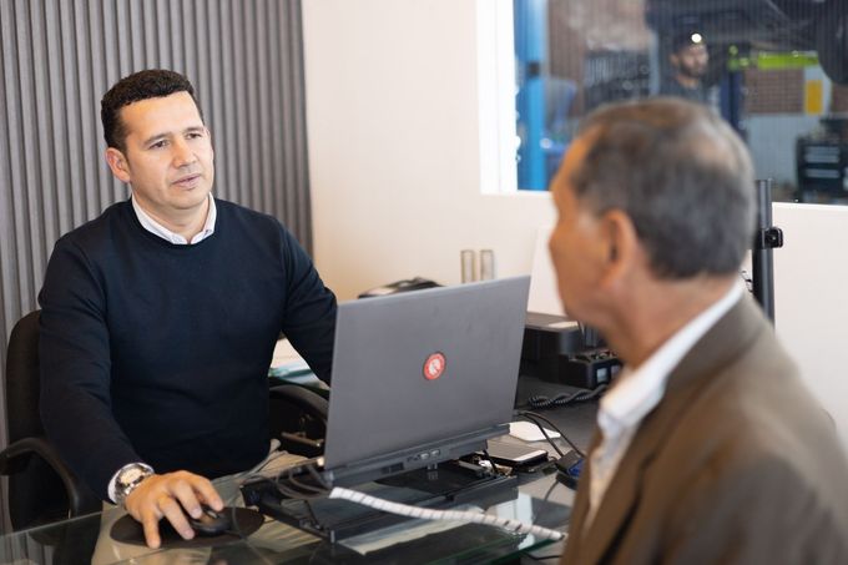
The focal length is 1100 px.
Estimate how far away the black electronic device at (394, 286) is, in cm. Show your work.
Edge pixels: (358, 296), (439, 283)
Physical size ≈ 25.5 cm
Size in pixels = sqrt((439 - 358)^2 + (296 - 283)^2) = 82 px
Depth = focal length * physical size / size in pixels = 1100 * 25.5 / 82 = 342.1 cm
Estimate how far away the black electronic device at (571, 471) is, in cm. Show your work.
Edge pixels: (576, 450), (563, 484)
Physical size ≈ 6.4 cm
Size in pixels = sqrt((576 - 563)^2 + (484 - 450)^2) = 36 px
Depth = focal length * physical size / size in pixels = 1100 * 6.4 / 36 = 195.6 cm
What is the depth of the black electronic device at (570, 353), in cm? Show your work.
Edge pixels: (522, 344), (619, 363)
Physical size ≈ 24.2 cm
Size in pixels = sqrt((619 - 522)^2 + (363 - 344)^2) = 99 px
Depth = focal length * physical size / size in pixels = 1100 * 24.2 / 99 = 268.9 cm
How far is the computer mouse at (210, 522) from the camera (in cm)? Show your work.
Edge pixels: (189, 521), (231, 521)
Physical size ≈ 6.4 cm
Size in pixels = 231 - 189 = 42 px
Depth = focal length * physical size / size in pixels = 1100 * 6.4 / 42 = 167.6 cm
